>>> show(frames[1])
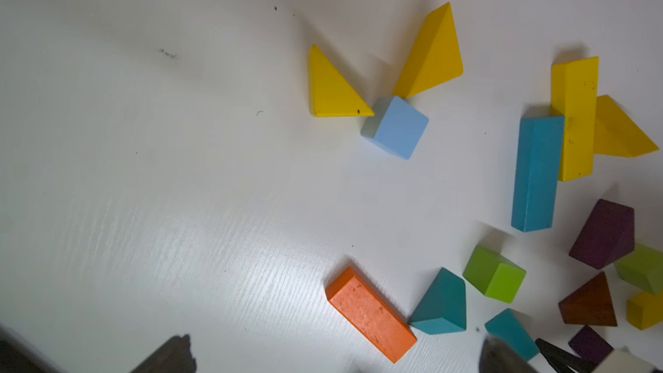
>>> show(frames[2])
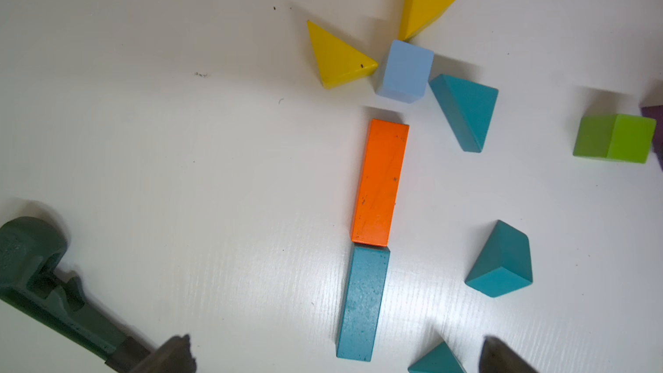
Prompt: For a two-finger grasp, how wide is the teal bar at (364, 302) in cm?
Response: Width-wise, the teal bar at (364, 302) comes in at 3.1cm.

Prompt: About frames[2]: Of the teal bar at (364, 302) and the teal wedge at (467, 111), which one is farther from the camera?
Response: Between the teal wedge at (467, 111) and the teal bar at (364, 302), the object deeper in the scene is the teal bar.

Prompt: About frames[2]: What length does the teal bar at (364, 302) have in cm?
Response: Based on the photo, the length of the teal bar at (364, 302) is estimated at 9.1cm.

